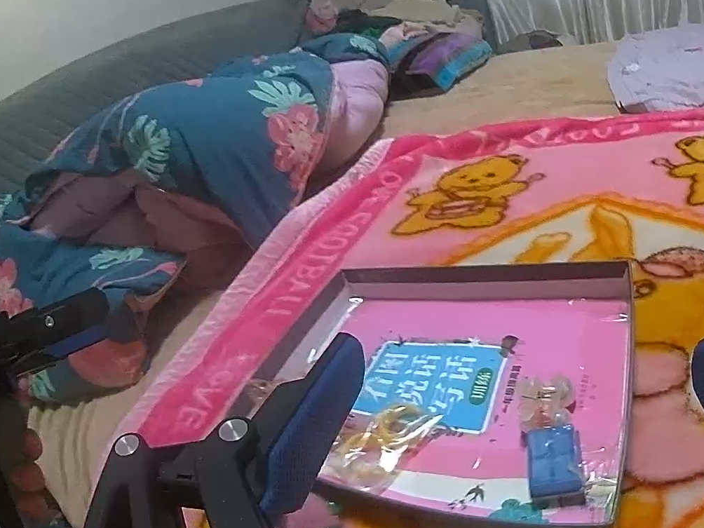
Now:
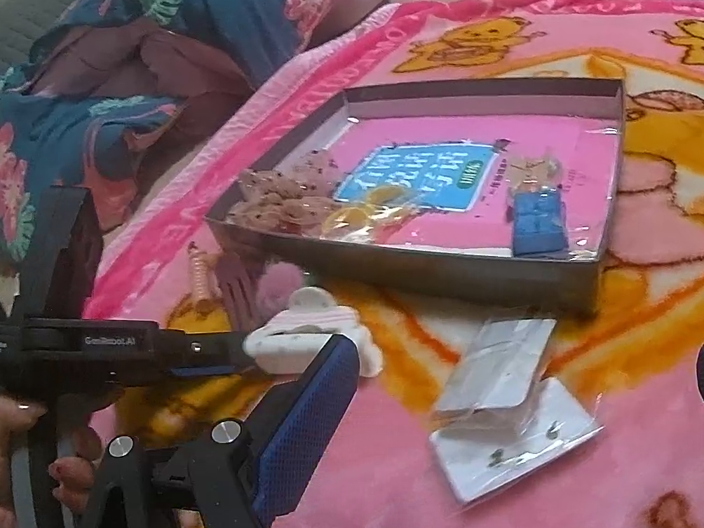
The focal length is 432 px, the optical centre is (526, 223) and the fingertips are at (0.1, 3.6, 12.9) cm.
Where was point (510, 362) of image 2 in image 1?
out of view
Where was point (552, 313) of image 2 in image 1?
out of view
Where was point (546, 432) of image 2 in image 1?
out of view
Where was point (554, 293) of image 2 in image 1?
out of view
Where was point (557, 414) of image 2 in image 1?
out of view
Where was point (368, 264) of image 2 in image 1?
[391, 508]
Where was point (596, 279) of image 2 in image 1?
[613, 516]
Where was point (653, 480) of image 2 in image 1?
out of view
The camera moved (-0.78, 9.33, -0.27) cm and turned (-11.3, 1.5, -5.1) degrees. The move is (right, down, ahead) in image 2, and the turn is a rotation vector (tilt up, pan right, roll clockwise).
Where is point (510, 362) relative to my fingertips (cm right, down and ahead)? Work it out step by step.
In image 1: out of view, so can't triangulate
Estimated depth ≈ 17.4 cm
Right of the camera ≈ -0.7 cm
Down from the camera ≈ 5.8 cm
Offset = (right, down, depth) - fingertips = (-0.7, 5.8, 17.4) - (0.1, 3.6, 12.9) = (-0.8, 2.2, 4.5) cm
Between the fingers? no
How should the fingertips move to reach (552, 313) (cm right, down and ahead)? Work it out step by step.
In image 1: out of view, so can't triangulate
Estimated depth ≈ 22.1 cm
Right of the camera = (x - centre x) * depth / focal length = (552 - 526) * 22.1 / 432 = 1.3 cm
Down from the camera = (y - centre y) * depth / focal length = (313 - 223) * 22.1 / 432 = 4.6 cm
Offset = (right, down, depth) - fingertips = (1.3, 4.6, 22.1) - (0.1, 3.6, 12.9) = (1.2, 1.0, 9.2) cm
Between the fingers? no
